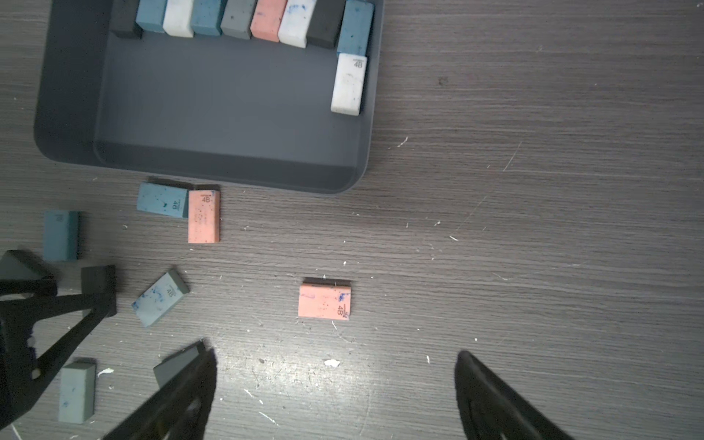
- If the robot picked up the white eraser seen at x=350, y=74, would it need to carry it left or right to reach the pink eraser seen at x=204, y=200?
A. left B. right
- A
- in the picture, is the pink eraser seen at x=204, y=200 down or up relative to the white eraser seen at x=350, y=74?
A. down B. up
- A
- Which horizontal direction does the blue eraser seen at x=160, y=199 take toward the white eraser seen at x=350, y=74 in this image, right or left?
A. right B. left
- A
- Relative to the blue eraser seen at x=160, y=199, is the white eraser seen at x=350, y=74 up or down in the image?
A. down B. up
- B
